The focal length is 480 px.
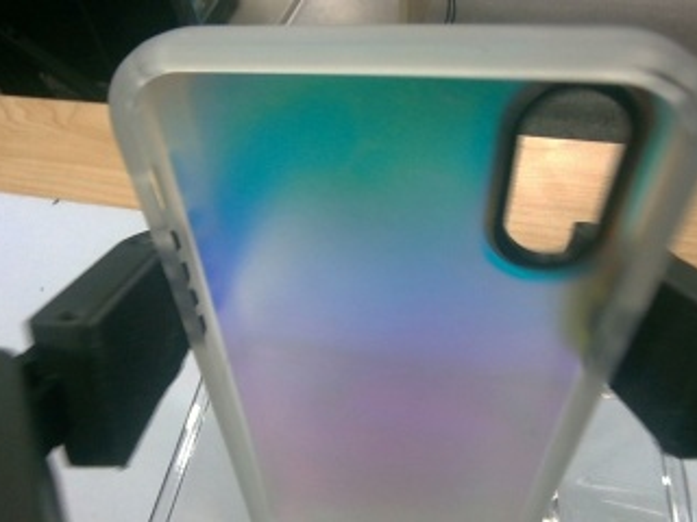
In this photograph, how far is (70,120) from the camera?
0.326 m

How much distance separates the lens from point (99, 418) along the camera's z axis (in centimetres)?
7.0

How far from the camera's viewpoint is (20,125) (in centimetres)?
32.8

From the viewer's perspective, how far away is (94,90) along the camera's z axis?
1313 mm

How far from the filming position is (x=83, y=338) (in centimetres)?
6.7

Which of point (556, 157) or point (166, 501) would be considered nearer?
point (166, 501)

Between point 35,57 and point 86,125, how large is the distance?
3.915ft

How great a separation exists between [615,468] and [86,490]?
181 millimetres

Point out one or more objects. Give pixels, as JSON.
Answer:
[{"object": "clear tray", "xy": [199, 457]}, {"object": "translucent iridescent phone case", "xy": [373, 270]}]

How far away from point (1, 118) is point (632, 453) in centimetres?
42.1

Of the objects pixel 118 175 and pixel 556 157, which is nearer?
pixel 556 157

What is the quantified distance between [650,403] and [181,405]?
0.512ft

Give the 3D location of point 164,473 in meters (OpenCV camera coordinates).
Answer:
(-0.065, 0.076, 0.167)

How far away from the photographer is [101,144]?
0.307 meters

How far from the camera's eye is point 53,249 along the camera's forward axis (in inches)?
9.13

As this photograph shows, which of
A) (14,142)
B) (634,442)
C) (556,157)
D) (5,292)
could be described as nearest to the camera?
(634,442)

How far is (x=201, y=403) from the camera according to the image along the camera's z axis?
0.180 meters

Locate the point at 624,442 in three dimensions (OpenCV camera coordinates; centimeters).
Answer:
(9.2, 6.1, 15.8)
